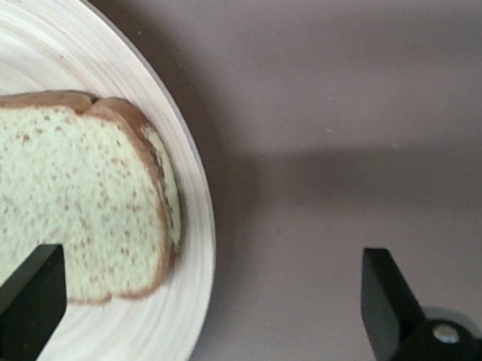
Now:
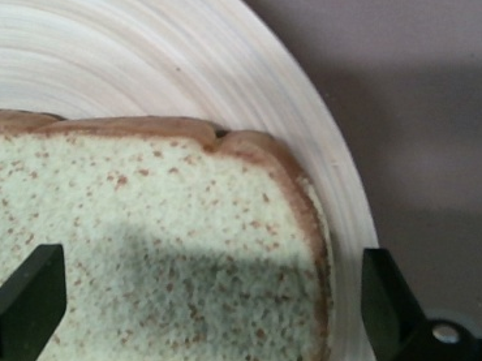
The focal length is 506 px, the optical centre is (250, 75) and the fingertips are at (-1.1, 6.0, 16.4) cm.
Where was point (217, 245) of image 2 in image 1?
[92, 177]
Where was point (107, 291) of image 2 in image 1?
[26, 214]
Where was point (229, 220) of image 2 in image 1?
[98, 159]
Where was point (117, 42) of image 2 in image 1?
[17, 39]
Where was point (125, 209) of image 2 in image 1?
[31, 157]
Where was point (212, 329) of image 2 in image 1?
[97, 233]
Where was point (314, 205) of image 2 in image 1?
[153, 145]
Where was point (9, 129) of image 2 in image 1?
out of view
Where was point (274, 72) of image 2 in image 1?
[121, 57]
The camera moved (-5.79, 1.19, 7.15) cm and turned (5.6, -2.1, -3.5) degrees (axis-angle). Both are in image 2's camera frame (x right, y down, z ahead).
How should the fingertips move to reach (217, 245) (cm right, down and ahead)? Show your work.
In image 1: (92, 177)
Lens distortion: small
Corrected for the turn = (92, 177) rotated by (-5.6, 2.1, 3.5) degrees = (101, 219)
Disparity in x = 101 - 217 = -116 px
Pixels from centre = 101 - 250 = -149 px
Depth = (focal length * move right - pixels from centre * move ahead) / disparity = (506 * (-5.79) - (-149) * 7.15) / (-116) = (-2929.74 - (-1065.35)) / (-116) = -1864.39 / (-116) = 16.1 cm
Right of the camera = (x - centre x) * depth / focal length = (217 - 250) * 16.1 / 506 = -1.1 cm
Down from the camera = (y - centre y) * depth / focal length = (245 - 75) * 16.1 / 506 = 5.4 cm
From the fingertips = (right, down, depth) - fingertips = (-1.1, 5.4, 16.1) - (-1.1, 6.0, 16.4) = (0.0, -0.6, -0.3) cm
Between the fingers? yes
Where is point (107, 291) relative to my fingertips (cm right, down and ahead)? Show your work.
In image 1: (26, 214)
Lens distortion: small
Corrected for the turn = (26, 214) rotated by (-5.6, 2.1, 3.5) degrees = (32, 252)
Disparity in x = 32 - 107 = -75 px
Pixels from centre = 32 - 250 = -218 px
Depth = (focal length * move right - pixels from centre * move ahead) / disparity = (506 * (-5.79) - (-218) * 7.15) / (-75) = (-2929.74 - (-1558.7)) / (-75) = -1371.04 / (-75) = 18.3 cm
Right of the camera = (x - centre x) * depth / focal length = (107 - 250) * 18.3 / 506 = -5.2 cm
Down from the camera = (y - centre y) * depth / focal length = (291 - 75) * 18.3 / 506 = 7.8 cm
From the fingertips = (right, down, depth) - fingertips = (-5.2, 7.8, 18.3) - (-1.1, 6.0, 16.4) = (-4.1, 1.8, 1.9) cm
Between the fingers? no
